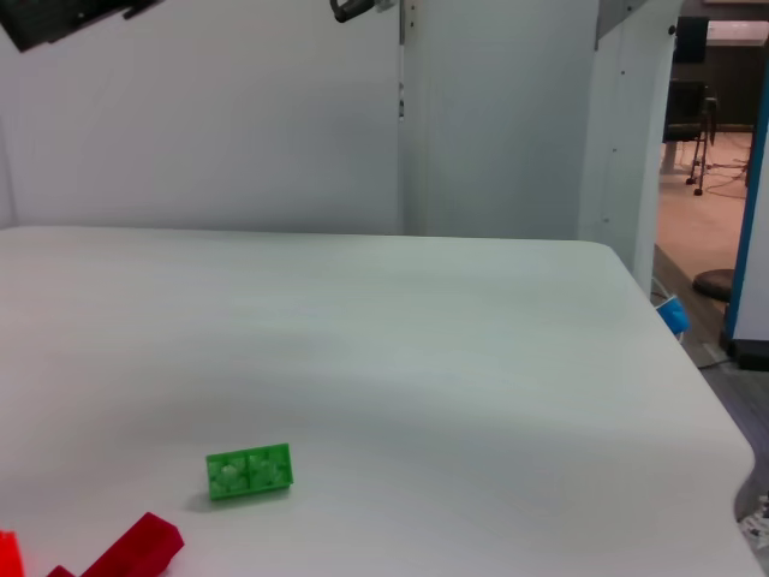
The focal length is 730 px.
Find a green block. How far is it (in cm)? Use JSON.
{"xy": [249, 470], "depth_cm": 28.4}
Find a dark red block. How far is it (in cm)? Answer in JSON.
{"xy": [132, 546], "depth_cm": 23.6}
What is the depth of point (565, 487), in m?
0.288
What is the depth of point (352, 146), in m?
0.709
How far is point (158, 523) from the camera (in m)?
0.243
